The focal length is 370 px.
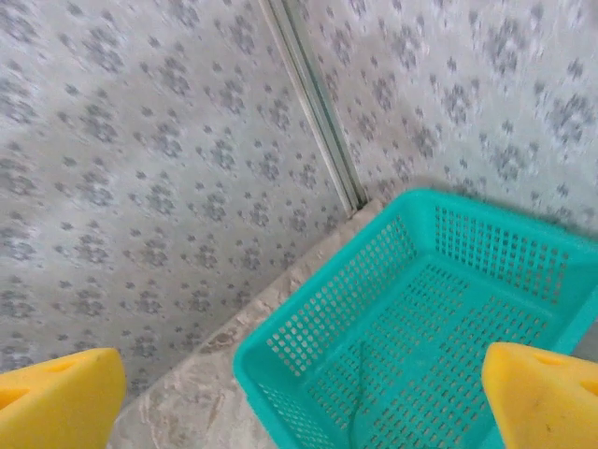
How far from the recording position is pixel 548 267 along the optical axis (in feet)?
1.32

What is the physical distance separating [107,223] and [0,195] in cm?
12.2

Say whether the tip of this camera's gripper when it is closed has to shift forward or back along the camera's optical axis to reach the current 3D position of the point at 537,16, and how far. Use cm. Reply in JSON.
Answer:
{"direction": "forward", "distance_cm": 19.7}

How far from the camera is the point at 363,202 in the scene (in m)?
0.74

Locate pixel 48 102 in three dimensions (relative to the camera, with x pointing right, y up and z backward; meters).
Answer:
(-0.295, 0.143, -0.422)

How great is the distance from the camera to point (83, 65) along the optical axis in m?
0.43

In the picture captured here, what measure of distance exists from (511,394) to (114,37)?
517 millimetres

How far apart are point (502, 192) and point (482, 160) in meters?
0.05

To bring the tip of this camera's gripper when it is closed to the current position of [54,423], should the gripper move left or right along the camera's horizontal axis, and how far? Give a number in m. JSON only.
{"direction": "left", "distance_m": 0.048}

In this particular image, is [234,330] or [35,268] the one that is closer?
[35,268]

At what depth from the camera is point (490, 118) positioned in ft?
1.27

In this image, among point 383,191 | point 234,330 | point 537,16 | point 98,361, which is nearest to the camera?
point 98,361

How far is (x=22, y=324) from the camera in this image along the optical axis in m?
0.49

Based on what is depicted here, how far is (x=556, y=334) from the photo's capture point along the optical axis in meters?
0.41

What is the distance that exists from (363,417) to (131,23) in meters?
0.55

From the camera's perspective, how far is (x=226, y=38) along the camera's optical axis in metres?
0.51

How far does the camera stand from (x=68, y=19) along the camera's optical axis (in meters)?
0.41

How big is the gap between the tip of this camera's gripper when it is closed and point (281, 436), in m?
0.30

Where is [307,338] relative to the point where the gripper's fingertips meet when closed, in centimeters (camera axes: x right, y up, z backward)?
(0.9, -11.3, -38.6)

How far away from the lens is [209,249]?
0.61 meters

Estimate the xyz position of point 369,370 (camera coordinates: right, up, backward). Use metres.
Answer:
(0.088, -0.185, -0.461)

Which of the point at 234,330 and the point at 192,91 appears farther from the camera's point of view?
the point at 234,330

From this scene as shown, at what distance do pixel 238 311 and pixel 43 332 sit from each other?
31.0 centimetres

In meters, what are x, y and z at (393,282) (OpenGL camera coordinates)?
(0.137, -0.085, -0.534)

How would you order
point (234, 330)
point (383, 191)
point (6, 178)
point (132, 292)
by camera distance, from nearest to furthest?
point (6, 178), point (132, 292), point (234, 330), point (383, 191)

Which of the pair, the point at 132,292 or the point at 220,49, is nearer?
the point at 220,49

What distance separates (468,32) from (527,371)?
1.177 ft
